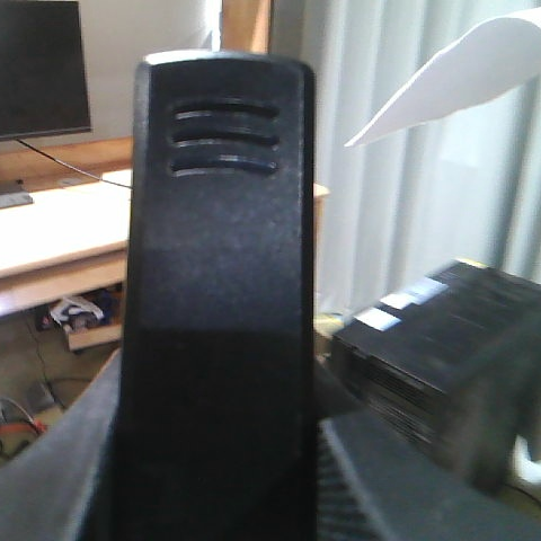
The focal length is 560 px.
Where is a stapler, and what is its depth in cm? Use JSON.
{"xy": [220, 281], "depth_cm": 9.9}
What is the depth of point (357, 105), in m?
1.879
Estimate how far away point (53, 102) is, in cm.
135.3
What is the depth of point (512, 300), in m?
1.168
